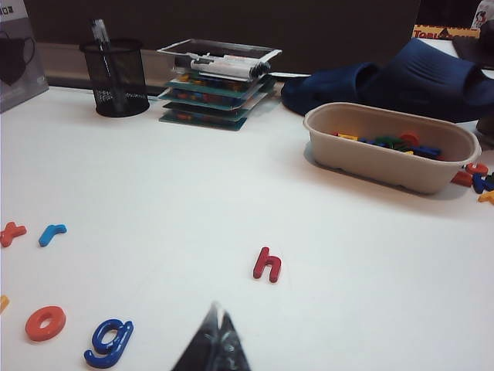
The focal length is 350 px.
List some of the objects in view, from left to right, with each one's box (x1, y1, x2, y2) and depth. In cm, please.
1. black face mask: [0, 31, 35, 86]; 56.9 cm
2. red letter x: [0, 222, 26, 247]; 32.0 cm
3. red letter o: [25, 306, 66, 342]; 23.6 cm
4. black mesh pen holder: [80, 39, 149, 117]; 52.8 cm
5. pen: [91, 19, 127, 113]; 55.0 cm
6. red letter x: [253, 247, 282, 283]; 29.5 cm
7. dark blue slipper: [281, 63, 379, 115]; 51.1 cm
8. beige plastic container: [303, 103, 482, 194]; 40.7 cm
9. dark blue slipper: [358, 39, 494, 122]; 44.5 cm
10. red letter o: [465, 162, 489, 176]; 42.1 cm

